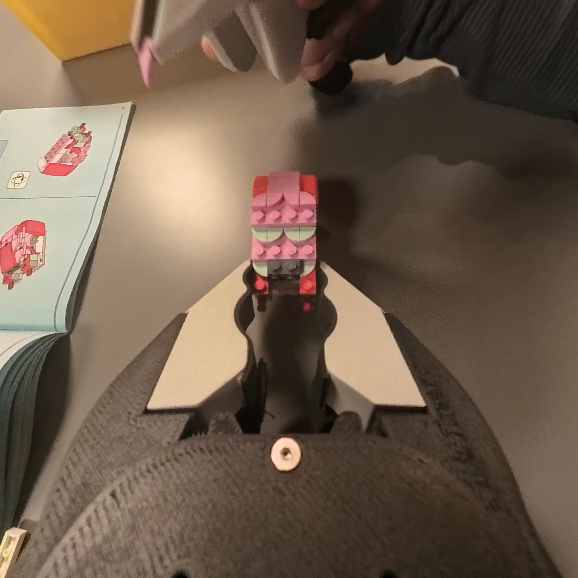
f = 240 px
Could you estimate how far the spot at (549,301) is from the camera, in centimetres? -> roughly 14.0 centimetres
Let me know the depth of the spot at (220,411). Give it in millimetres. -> roughly 66 millimetres
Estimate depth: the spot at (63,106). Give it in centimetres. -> roughly 21.8 centimetres
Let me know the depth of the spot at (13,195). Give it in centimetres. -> roughly 19.0 centimetres
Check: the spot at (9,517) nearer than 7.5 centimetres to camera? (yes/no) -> no
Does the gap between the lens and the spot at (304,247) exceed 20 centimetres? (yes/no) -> no
